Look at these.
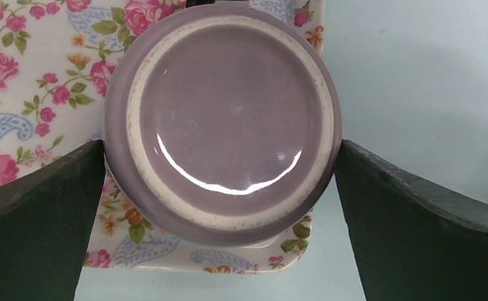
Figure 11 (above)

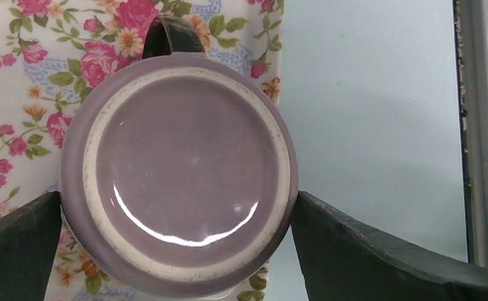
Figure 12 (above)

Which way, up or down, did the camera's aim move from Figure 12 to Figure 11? Down.
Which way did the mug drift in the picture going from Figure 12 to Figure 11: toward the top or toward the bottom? Toward the top.
